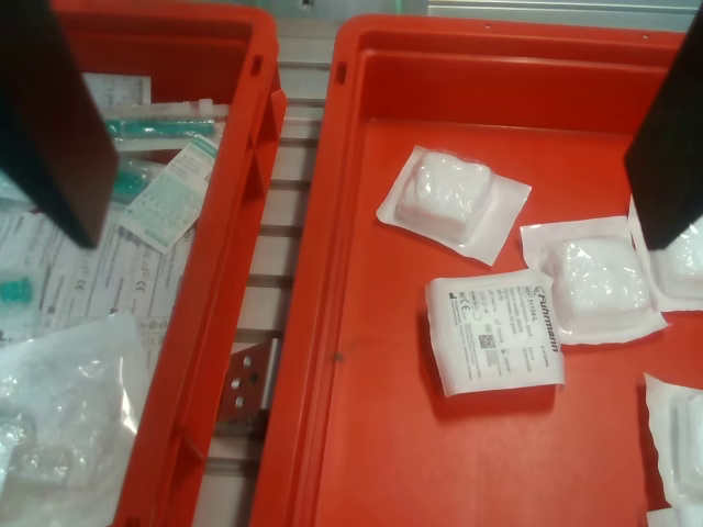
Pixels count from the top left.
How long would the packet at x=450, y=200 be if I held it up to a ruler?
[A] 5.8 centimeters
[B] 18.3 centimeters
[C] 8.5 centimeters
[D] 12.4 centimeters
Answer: [C]
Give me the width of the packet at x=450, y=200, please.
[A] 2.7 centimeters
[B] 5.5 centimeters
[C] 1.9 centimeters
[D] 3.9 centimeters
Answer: [B]
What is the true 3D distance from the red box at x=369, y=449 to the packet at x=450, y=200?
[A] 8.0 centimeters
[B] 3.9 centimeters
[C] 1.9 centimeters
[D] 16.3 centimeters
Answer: [D]
